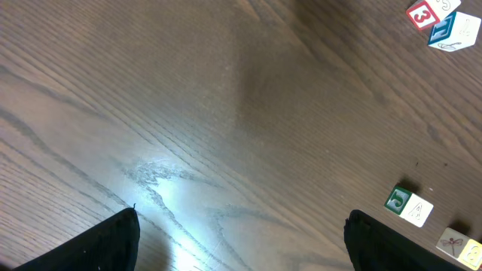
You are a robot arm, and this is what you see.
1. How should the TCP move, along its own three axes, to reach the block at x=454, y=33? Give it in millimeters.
right: 226, then up: 57, then forward: 210
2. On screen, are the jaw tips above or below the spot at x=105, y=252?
above
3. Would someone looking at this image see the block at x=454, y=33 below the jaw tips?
nope
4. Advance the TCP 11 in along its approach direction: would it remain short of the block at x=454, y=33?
nope
